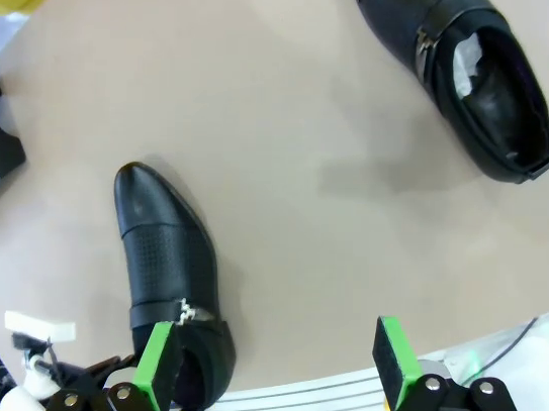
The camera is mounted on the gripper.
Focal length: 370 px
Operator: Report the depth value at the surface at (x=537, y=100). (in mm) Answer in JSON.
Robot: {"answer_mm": 207}
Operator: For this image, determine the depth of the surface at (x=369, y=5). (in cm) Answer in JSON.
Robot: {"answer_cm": 27}
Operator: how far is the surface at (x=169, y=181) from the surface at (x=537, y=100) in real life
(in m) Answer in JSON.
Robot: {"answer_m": 0.35}
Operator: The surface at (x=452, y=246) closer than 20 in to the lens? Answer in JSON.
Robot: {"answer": true}
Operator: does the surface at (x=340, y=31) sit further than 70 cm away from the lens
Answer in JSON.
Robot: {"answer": false}
